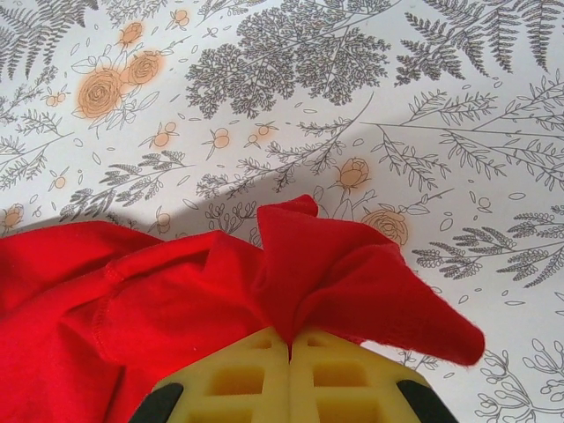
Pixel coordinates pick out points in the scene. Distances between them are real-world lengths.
The distance from the spot at (544,215) to the spot at (327,55) is 161 mm.
The spot at (511,100) is at a depth of 196 mm.
The spot at (327,55) and the spot at (397,190) differ in depth, and the closer of them is the spot at (397,190).
Ranking the spot at (326,64) and the spot at (544,215) by depth, the farther comes out as the spot at (326,64).
